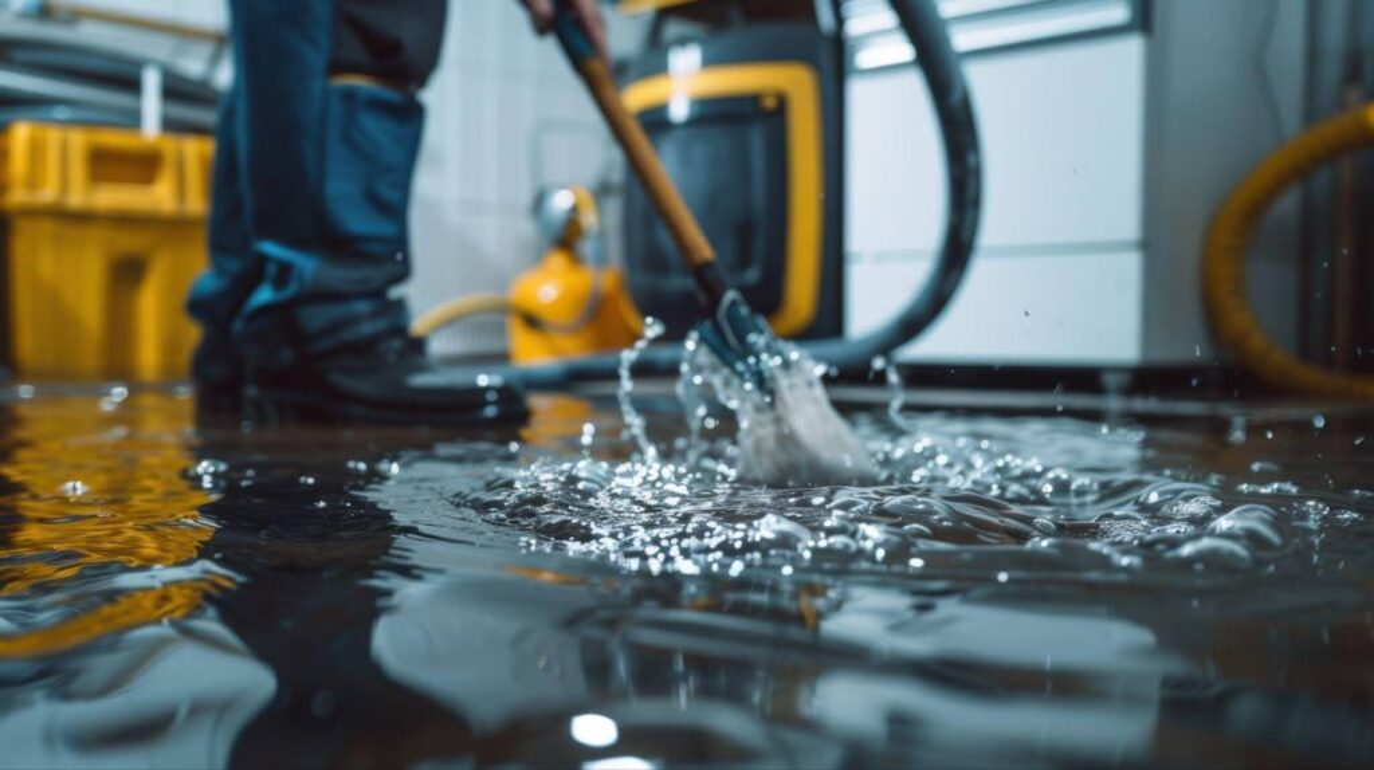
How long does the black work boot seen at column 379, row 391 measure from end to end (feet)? It's about 0.9 feet long.
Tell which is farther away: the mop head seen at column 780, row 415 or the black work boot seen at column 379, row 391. Looks like the black work boot.
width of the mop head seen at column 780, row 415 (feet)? 0.4 feet, roughly.
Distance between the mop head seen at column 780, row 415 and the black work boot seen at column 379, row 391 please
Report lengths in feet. Around 1.8 feet, point to point.
